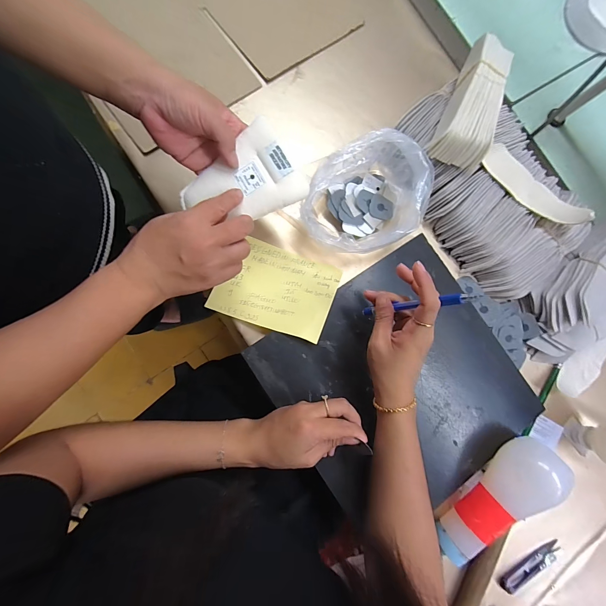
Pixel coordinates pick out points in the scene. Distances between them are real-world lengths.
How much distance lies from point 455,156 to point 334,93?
21.5 centimetres

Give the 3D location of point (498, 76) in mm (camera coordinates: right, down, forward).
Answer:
(244, -282, 372)

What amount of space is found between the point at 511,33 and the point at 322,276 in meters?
0.518

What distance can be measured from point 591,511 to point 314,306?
500 mm

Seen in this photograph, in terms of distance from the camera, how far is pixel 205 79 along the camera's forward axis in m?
0.435

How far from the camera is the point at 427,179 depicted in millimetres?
371

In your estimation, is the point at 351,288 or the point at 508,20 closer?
the point at 351,288

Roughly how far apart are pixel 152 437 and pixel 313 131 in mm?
456

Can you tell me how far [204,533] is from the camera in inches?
7.65

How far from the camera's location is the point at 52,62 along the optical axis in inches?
10.26

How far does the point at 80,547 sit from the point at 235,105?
505 millimetres

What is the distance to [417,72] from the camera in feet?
1.582

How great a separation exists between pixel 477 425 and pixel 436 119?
1.384ft

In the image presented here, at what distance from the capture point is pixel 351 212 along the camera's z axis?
1.379 ft

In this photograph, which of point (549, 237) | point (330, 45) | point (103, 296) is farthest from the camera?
point (330, 45)

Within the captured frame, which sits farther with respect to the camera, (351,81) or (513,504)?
(351,81)

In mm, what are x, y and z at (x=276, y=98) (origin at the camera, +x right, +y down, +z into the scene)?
(-39, -306, 448)

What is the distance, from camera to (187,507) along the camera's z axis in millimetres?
227

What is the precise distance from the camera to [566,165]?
1.505 ft

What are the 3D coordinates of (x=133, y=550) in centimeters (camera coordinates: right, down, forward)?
(-9.9, 14.5, 17.5)

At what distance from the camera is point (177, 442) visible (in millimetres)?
324

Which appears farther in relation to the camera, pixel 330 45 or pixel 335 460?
pixel 330 45

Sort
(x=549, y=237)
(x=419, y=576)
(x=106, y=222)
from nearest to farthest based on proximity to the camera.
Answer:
(x=419, y=576) → (x=106, y=222) → (x=549, y=237)
